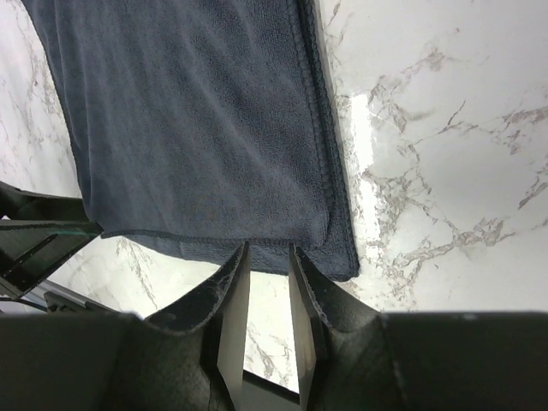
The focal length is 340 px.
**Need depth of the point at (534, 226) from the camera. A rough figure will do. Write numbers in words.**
One hundred forty-five millimetres

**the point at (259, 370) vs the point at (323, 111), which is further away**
The point at (259, 370)

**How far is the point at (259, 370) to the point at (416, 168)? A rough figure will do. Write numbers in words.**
Two hundred thirty millimetres

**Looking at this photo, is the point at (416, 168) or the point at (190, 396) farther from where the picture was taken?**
The point at (416, 168)

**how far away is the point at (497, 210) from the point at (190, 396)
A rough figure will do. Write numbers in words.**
One hundred fifty-one millimetres

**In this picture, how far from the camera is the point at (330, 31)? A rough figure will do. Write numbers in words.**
One hundred sixty-eight millimetres

